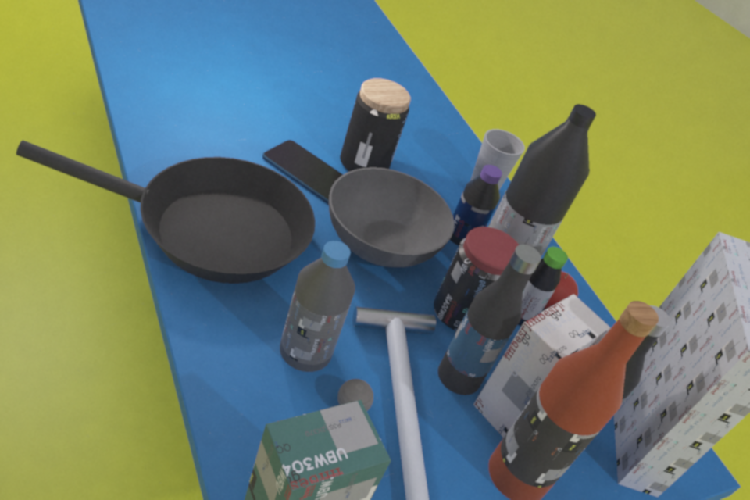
How far back from the lens is the bottle at 476,203?
42.8 inches.
How far is the ball at 355,393 from me, looking through this camera?
33.1 inches.
Work out how far the bottle at 476,203 is from the ball at 355,393.
15.1 inches.
Which is nearer to us in this shot, point 366,84 or the jar at 472,272?
The jar at 472,272.
Depth to point 556,42, please.
131.6 inches.
What is the direct line distance between the jar at 472,272 and point 712,354?
11.7 inches.
Which sits closer to the camera, point 312,187 or point 712,354, in this frame?
Point 712,354.
Can you tell how far point 667,244 is from the camera?
94.0 inches.
